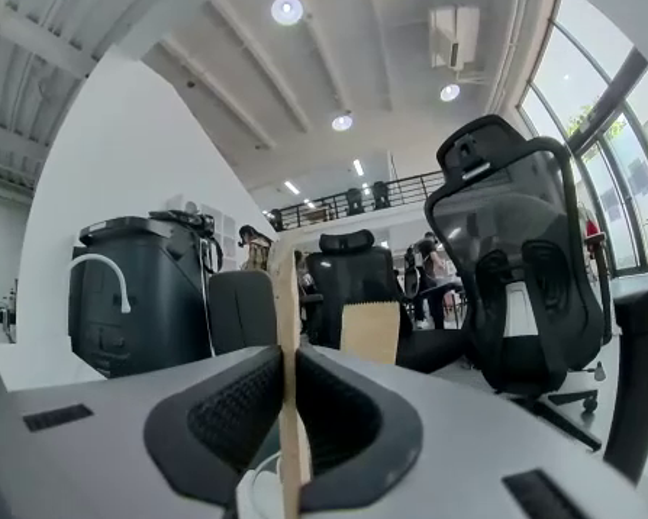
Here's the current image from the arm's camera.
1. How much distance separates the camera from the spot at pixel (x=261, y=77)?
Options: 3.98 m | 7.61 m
3.98 m
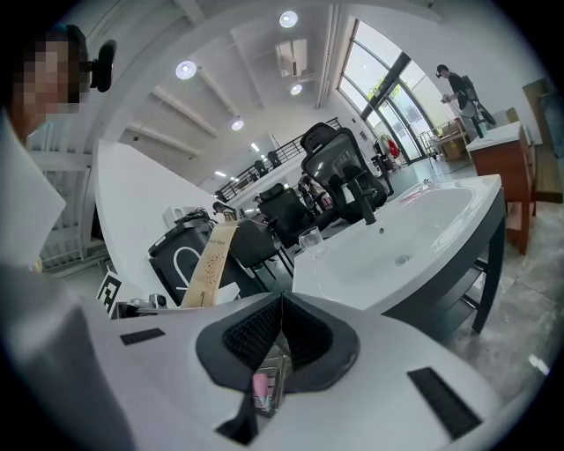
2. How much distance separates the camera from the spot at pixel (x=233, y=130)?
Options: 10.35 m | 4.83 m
4.83 m
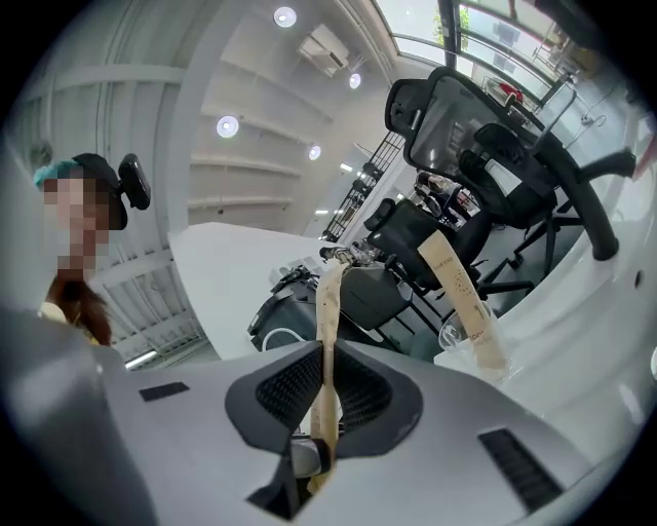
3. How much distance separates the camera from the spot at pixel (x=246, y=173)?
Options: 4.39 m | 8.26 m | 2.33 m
4.39 m
